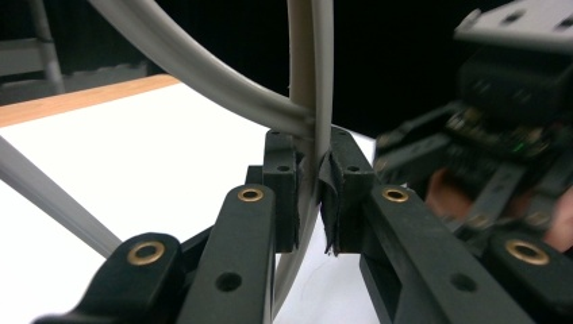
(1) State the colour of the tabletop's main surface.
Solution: The tabletop's main surface is white.
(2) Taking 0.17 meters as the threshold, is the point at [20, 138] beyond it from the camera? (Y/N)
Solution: Y
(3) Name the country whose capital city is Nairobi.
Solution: Kenya
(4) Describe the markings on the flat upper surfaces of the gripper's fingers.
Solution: Brass-coloured rings and round holes
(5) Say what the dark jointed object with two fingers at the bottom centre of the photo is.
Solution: It is a robotic gripper.
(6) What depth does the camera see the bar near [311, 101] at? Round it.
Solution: About 0.09 meters
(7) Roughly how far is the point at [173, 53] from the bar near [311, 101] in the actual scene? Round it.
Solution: About 0.04 meters
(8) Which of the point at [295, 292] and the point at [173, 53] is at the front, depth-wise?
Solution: The point at [173, 53]
